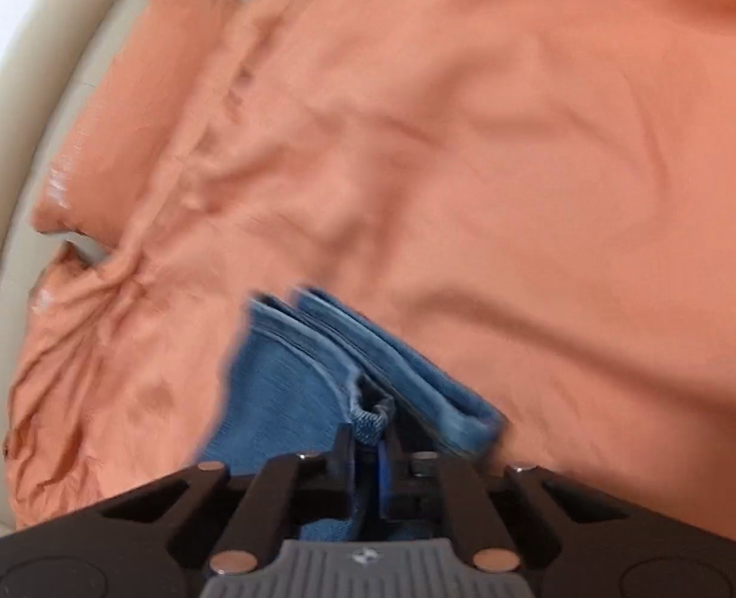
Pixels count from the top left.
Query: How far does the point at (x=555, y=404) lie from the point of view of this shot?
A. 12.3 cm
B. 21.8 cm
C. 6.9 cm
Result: A.
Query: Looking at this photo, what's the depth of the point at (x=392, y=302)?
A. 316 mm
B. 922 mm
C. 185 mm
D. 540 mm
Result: C.
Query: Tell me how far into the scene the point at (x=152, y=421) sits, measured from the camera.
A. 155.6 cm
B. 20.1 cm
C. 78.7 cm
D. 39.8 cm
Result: D.
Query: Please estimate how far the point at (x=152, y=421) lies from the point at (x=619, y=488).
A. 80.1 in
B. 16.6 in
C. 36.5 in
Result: B.
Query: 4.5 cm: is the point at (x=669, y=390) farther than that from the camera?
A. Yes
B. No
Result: A.
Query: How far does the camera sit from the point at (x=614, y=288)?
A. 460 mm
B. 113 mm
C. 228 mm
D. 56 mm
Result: B.
